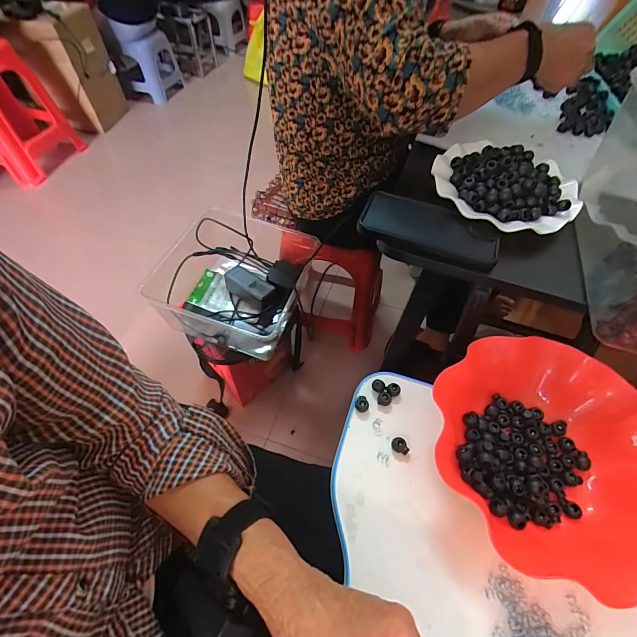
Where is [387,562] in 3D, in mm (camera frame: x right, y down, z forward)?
(63, 225, 320)

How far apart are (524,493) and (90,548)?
382 mm

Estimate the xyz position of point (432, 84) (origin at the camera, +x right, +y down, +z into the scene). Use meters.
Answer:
(0.131, -0.270, 0.401)

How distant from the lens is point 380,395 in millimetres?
403

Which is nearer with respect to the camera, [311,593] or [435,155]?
[311,593]

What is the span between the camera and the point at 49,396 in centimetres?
23.1

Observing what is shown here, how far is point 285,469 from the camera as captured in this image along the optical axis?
48.3cm

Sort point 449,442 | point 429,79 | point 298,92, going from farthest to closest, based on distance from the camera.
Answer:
point 298,92
point 429,79
point 449,442

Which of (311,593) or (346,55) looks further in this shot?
(346,55)

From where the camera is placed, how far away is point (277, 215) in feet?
2.973

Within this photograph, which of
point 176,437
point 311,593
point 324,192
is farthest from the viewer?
point 324,192

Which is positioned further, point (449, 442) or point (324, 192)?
point (324, 192)

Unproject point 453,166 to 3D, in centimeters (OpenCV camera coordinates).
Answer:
(18.2, -20.5, 46.9)

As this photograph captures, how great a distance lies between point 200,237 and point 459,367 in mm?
664

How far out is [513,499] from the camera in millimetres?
341

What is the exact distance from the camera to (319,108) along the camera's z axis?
0.607m

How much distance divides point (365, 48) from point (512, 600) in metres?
0.575

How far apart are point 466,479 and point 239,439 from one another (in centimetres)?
22.9

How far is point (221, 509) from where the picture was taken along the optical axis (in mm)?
278

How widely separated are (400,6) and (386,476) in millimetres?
519

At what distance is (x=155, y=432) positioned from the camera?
31.5cm

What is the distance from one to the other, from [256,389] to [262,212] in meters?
0.518

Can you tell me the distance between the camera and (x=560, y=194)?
17.52 inches
